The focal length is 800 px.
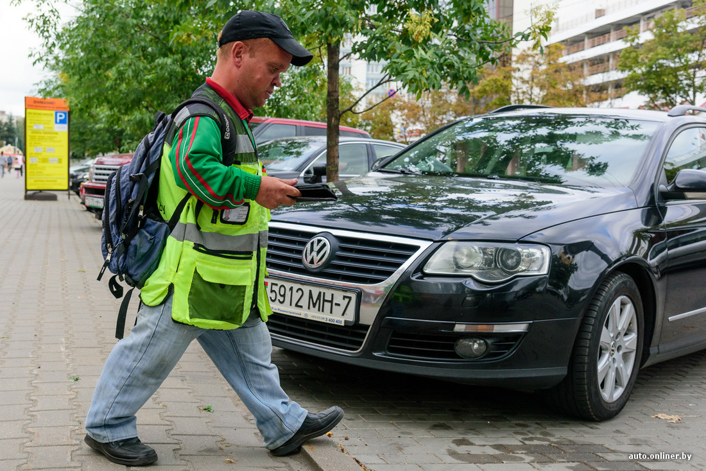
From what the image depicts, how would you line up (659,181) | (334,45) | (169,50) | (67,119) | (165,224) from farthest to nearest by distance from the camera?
1. (67,119)
2. (169,50)
3. (334,45)
4. (659,181)
5. (165,224)

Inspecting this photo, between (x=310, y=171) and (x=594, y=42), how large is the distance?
65934 millimetres

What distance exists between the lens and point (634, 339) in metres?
4.32

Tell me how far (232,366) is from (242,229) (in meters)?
0.65

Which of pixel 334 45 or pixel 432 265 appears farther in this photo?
pixel 334 45

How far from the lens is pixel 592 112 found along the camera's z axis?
18.0 ft

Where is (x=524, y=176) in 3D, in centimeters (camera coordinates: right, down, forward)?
(107, -37, 498)

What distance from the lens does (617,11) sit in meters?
65.5

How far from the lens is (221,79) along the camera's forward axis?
302 cm

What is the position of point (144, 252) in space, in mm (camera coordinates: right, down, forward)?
(-766, 63, 2941)

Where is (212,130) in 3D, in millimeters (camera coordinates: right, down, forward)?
(-492, -368, 2807)

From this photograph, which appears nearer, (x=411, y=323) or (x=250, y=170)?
(x=250, y=170)

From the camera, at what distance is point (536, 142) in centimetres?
521

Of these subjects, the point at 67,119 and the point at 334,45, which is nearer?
the point at 334,45

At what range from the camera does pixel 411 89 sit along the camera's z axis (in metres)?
8.34

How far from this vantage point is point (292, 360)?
521 centimetres

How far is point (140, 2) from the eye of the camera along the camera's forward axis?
16.0 meters

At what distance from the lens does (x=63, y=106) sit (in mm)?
20828

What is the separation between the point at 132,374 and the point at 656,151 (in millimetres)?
3375

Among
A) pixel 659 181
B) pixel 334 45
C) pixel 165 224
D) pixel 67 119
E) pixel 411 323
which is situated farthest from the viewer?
pixel 67 119

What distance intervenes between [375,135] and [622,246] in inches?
1597

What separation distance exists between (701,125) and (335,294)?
3079mm

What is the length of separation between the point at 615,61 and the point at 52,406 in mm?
58510
